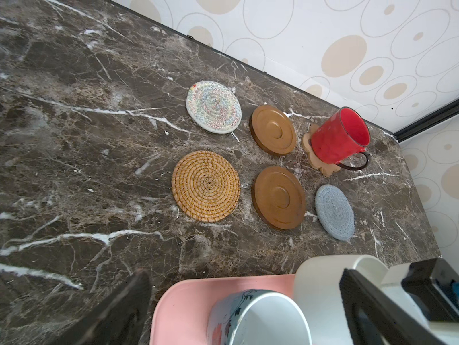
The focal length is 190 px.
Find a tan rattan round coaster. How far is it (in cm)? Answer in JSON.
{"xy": [204, 177], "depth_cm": 29.6}
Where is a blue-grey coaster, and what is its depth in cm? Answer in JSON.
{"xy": [334, 211], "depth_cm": 39.9}
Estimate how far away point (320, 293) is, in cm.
21.0
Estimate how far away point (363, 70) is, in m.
0.521
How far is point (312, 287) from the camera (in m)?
0.221
